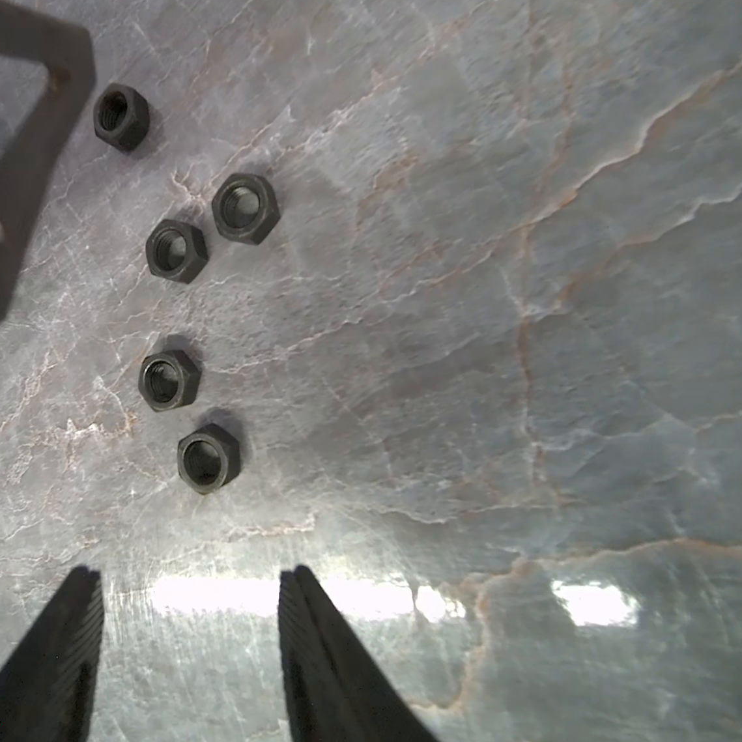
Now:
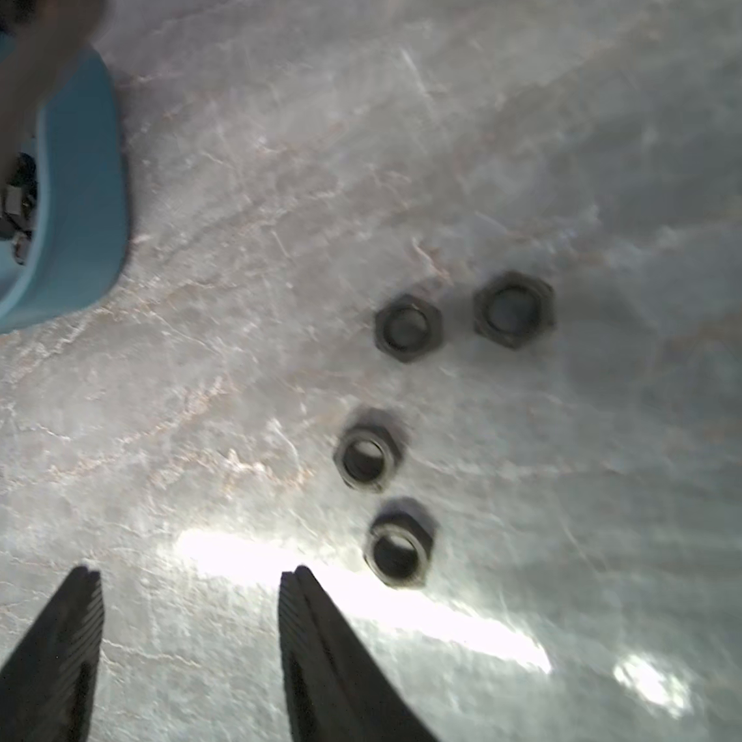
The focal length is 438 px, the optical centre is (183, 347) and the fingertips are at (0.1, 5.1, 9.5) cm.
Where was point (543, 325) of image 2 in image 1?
[266, 214]
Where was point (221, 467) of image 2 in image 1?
[62, 440]
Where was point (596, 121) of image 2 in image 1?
[273, 41]
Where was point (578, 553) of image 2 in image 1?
[343, 407]
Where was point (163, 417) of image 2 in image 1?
[6, 411]
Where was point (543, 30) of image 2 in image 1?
out of view
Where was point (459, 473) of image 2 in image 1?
[244, 370]
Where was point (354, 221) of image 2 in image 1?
[125, 174]
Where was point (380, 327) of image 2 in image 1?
[155, 257]
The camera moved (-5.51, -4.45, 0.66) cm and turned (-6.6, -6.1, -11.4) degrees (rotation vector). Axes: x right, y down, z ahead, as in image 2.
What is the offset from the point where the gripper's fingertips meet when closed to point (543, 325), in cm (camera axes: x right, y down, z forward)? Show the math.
Same point in image 1: (266, 214)
Lens distortion: small
Without the rotation = (266, 214) rotated by (6.6, 6.1, 11.4) degrees = (352, 178)
Disparity in x = 352 − 543 = -191 px
Pixels from centre = 352 − 183 = 169 px
Depth = (focal length × move right − pixels from centre × move ahead) / disparity = (438 × (-5.51) − 169 × 0.66) / (-191) = (-2413.38 − 111.54) / (-191) = -2524.92 / (-191) = 13.2 cm
Right of the camera = (x − centre x) × depth / focal length = (543 − 183) × 13.2 / 438 = 10.8 cm
Down from the camera = (y − centre y) × depth / focal length = (325 − 347) × 13.2 / 438 = -0.7 cm
Offset = (right, down, depth) − fingertips = (10.8, -0.7, 13.2) − (0.1, 5.1, 9.5) = (10.7, -5.8, 3.7) cm
Would closing now pinch that exact spot? no
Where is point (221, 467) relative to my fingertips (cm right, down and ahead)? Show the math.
Same point in image 1: (62, 440)
Lens distortion: small
Without the rotation = (62, 440) rotated by (6.6, 6.1, 11.4) degrees = (102, 367)
Disparity in x = 102 − 221 = -119 px
Pixels from centre = 102 − 183 = -81 px
Depth = (focal length × move right − pixels from centre × move ahead) / disparity = (438 × (-5.51) − (-81) × 0.66) / (-119) = (-2413.38 − (-53.46)) / (-119) = -2359.92 / (-119) = 19.8 cm
Right of the camera ≈ 1.7 cm
Down from the camera ≈ 5.0 cm
Offset = (right, down, depth) − fingertips = (1.7, 5.0, 19.8) − (0.1, 5.1, 9.5) = (1.6, -0.1, 10.3) cm
Would closing now pinch that exact spot? no
